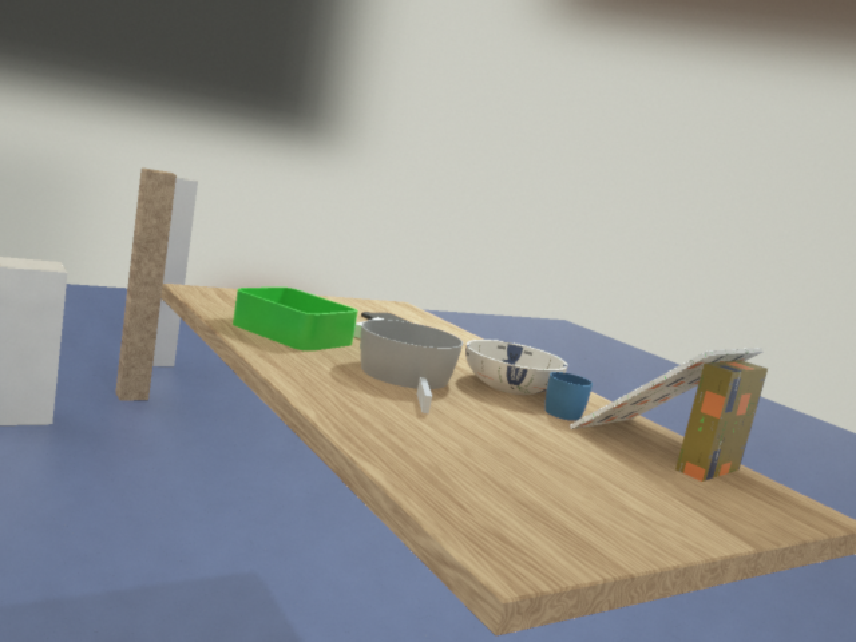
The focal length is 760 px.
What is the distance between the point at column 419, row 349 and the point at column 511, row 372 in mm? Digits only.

135

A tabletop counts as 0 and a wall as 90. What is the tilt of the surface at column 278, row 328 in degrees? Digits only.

90

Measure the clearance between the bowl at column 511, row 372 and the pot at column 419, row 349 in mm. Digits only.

13

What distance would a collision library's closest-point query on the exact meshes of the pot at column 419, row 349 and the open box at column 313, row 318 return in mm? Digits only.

59

